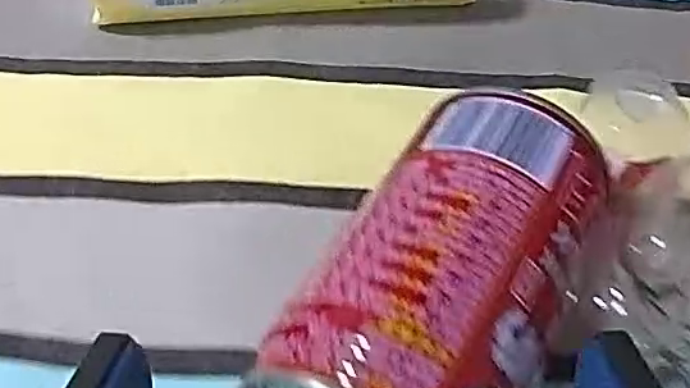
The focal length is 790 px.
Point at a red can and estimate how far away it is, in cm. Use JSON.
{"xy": [443, 306], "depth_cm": 13.1}
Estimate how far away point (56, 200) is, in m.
0.201
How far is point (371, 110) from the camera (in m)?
0.234
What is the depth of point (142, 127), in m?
0.223
